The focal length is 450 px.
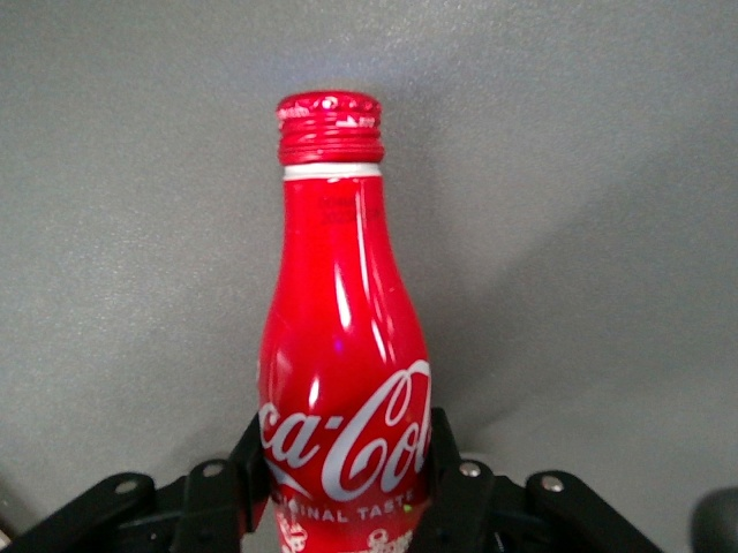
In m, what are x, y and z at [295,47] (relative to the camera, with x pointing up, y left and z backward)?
(0.072, 0.025, -0.139)

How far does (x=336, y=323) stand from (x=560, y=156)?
93 mm

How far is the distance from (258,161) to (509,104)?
0.08 m

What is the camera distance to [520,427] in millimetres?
162

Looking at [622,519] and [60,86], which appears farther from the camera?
[60,86]

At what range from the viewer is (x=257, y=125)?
144 mm

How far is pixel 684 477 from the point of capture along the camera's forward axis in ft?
0.54

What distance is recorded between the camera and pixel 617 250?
0.15 meters

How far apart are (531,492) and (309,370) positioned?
5.8 centimetres

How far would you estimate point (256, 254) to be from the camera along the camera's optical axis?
152mm

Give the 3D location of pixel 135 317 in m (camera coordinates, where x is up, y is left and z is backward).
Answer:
(-0.014, 0.085, -0.158)

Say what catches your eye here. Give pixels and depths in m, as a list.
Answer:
- bottle (344, 345): 0.108 m

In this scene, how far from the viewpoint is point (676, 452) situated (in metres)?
0.16

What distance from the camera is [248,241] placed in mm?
151

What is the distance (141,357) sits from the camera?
16.1 cm

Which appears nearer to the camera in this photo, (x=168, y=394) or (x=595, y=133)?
(x=595, y=133)

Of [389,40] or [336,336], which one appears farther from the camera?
[389,40]

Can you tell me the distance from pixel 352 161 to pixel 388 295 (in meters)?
0.04
